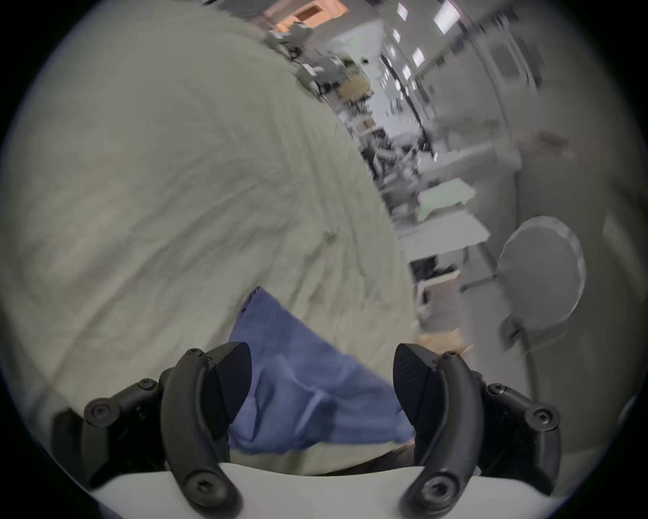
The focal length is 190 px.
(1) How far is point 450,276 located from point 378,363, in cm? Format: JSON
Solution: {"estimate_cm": 134.3}
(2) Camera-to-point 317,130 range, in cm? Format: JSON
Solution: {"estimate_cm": 36.3}
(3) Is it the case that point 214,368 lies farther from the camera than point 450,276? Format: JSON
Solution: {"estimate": false}
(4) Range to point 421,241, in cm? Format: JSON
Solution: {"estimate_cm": 324.1}
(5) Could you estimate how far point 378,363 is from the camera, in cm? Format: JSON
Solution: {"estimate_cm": 34.7}
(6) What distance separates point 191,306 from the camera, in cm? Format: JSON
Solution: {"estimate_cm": 9.2}
